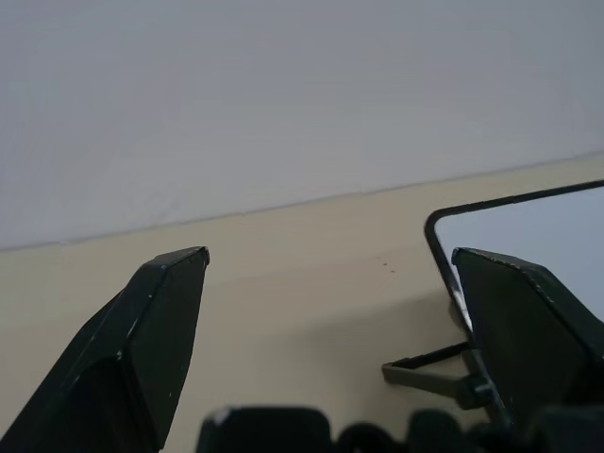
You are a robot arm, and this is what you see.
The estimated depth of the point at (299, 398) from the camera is 26.9 cm.
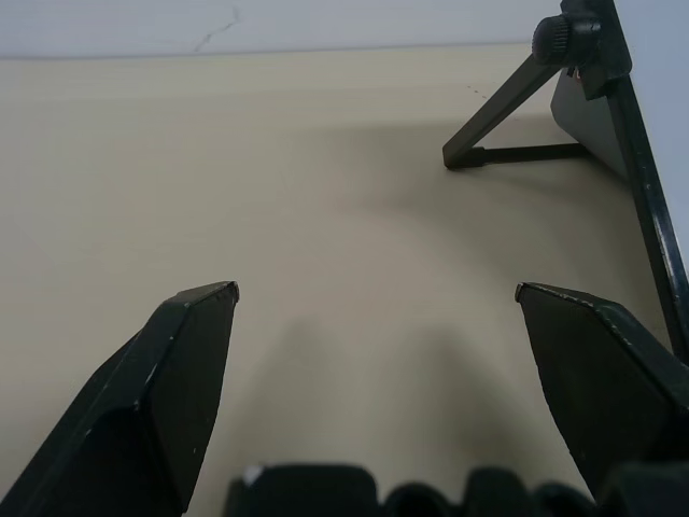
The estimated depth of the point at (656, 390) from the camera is 6.0 cm.
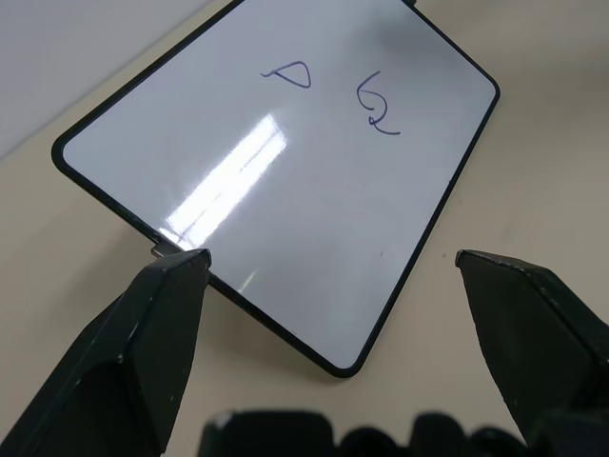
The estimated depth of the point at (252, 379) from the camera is 22.5 cm.
